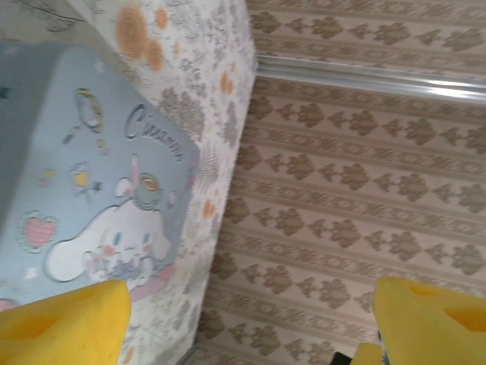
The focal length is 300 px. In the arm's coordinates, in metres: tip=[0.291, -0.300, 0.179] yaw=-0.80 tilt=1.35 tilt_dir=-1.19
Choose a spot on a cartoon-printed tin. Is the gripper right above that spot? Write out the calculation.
Cartoon-printed tin: at (99, 170)
Going straight down, the gripper lands at: (17, 237)
Error right in the picture ≈ 0.045 m
Error up in the picture ≈ -0.009 m (measured in the arm's xy plane; from this camera angle, the point appears above the landing spot)
Picture right, in the arm's axes = (cos(yaw), sin(yaw)) = (cos(-0.80), sin(-0.80)) = (0.697, -0.717)
Picture up, in the arm's axes = (-sin(yaw), cos(yaw)) = (0.717, 0.697)
Move = error right * picture right + error up * picture up = 0.045 * (0.697, -0.717) + (-0.009) * (0.717, 0.697) = (0.025, -0.039) m
New position = tip + move = (0.291, -0.300) + (0.025, -0.039) = (0.316, -0.339) m
Length of the move = sqrt(0.025^2 + (-0.039)^2) = 0.046 m
Lined up (within 0.02 m)? 0.046 >= 0.02, so no
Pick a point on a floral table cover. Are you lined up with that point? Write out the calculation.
Floral table cover: at (184, 52)
Going straight down, the gripper lands at: (17, 237)
Error right in the picture ≈ 0.302 m
Error up in the picture ≈ -0.070 m (measured in the arm's xy plane; from this camera angle, the point appears above the landing spot)
Picture right, in the arm's axes = (cos(yaw), sin(yaw)) = (cos(-0.80), sin(-0.80)) = (0.697, -0.717)
Picture up, in the arm's axes = (-sin(yaw), cos(yaw)) = (0.717, 0.697)
Move = error right * picture right + error up * picture up = 0.302 * (0.697, -0.717) + (-0.070) * (0.717, 0.697) = (0.160, -0.265) m
New position = tip + move = (0.291, -0.300) + (0.160, -0.265) = (0.451, -0.565) m
Length of the move = sqrt(0.160^2 + (-0.265)^2) = 0.310 m
Lined up (within 0.02 m)? 0.310 >= 0.02, so no
